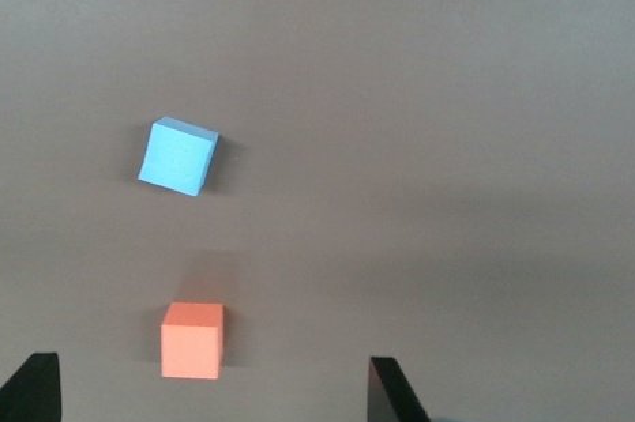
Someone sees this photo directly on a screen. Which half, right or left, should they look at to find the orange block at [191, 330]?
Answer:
Left.
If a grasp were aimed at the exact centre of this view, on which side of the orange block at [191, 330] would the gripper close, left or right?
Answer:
Right.
